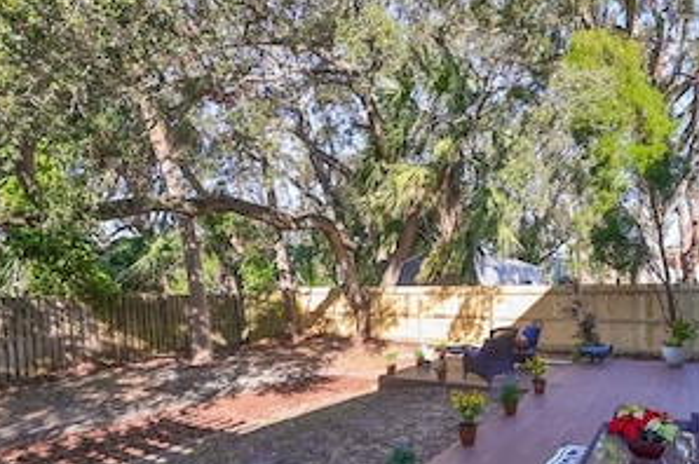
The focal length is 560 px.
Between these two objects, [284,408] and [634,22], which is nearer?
[284,408]

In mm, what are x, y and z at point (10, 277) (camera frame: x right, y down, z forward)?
(-5914, 925, 10884)

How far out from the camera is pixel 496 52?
1192 cm

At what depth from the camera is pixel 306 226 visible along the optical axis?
11423mm

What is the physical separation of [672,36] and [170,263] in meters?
12.2

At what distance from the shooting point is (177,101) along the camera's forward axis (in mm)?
7980

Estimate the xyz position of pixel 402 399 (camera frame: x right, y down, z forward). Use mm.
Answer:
(753, 2269, 7227)

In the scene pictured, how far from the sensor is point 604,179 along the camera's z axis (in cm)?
876

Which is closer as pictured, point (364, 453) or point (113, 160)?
point (364, 453)

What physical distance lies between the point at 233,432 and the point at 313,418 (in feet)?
2.98

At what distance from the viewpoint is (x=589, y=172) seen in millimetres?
9204

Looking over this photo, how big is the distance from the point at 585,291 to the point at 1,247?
34.7ft

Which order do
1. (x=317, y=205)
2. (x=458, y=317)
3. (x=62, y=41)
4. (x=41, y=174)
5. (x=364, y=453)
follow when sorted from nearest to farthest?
1. (x=364, y=453)
2. (x=62, y=41)
3. (x=41, y=174)
4. (x=458, y=317)
5. (x=317, y=205)

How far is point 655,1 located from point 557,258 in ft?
37.8

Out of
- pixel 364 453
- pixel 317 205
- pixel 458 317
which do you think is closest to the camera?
pixel 364 453

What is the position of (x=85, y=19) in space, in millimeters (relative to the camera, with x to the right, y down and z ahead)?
(-2610, -2106, 6441)

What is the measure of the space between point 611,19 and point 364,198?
673cm

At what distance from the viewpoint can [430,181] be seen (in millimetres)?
10744

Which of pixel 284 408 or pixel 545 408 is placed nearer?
pixel 545 408

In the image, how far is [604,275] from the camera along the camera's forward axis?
12963mm

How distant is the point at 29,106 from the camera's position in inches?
266

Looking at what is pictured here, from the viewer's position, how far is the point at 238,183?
14359 millimetres

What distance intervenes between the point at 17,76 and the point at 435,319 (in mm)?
8264
